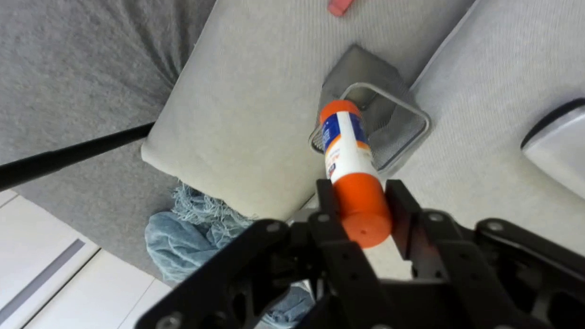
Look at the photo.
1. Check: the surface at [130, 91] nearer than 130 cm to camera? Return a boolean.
true
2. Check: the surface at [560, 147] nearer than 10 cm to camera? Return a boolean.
false
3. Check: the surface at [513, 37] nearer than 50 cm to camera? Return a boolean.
true
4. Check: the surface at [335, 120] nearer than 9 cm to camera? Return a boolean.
false
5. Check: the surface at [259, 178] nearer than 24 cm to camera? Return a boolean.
false
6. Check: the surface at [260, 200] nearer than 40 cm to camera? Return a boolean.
false
